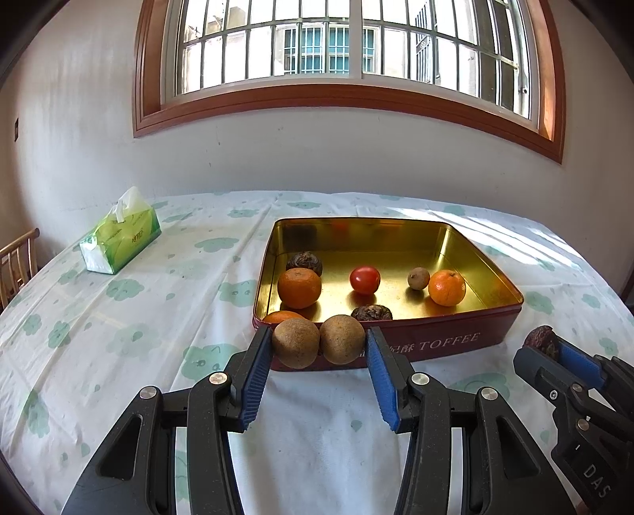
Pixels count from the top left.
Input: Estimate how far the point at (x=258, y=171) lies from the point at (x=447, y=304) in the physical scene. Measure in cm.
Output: 62.3 cm
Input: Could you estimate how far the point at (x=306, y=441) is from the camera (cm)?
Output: 12.6 cm
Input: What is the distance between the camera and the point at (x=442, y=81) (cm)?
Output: 60.8 cm
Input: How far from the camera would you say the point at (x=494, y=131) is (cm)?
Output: 49.4 cm
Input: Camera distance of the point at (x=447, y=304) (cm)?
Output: 22.3 cm
